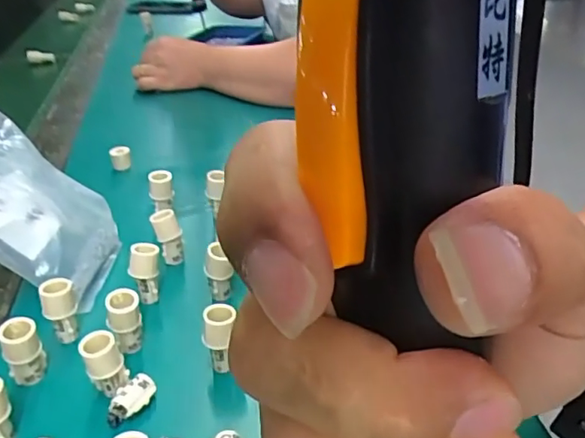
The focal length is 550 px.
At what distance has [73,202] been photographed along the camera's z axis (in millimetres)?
427

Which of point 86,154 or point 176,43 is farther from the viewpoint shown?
point 176,43

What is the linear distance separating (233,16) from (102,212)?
0.671m

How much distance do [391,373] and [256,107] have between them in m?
0.640

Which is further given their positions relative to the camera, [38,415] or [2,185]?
[2,185]

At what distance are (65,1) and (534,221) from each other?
1.416 meters

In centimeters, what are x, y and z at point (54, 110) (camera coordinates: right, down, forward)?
(-30.3, -13.9, 71.5)

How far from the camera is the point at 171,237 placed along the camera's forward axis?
0.417 meters

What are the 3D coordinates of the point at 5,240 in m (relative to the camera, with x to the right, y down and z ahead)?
(-0.195, 0.015, 0.387)

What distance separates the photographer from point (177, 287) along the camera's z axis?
0.457 metres

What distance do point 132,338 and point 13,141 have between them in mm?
186

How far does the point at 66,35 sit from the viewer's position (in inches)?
50.09

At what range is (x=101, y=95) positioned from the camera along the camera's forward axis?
2.491 ft

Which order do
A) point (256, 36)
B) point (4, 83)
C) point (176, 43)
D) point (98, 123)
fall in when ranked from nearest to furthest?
point (98, 123) → point (176, 43) → point (4, 83) → point (256, 36)

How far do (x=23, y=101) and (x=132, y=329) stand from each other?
0.726 m

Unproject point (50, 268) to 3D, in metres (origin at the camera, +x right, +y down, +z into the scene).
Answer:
(-0.166, 0.034, 0.388)

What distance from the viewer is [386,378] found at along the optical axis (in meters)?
0.091

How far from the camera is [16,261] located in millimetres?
381

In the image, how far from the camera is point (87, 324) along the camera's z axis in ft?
1.282

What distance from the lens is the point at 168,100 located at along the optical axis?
30.00 inches

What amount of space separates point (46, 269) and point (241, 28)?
73.1 cm

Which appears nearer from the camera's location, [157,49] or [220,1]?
[157,49]

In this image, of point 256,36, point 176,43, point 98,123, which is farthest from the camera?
point 256,36
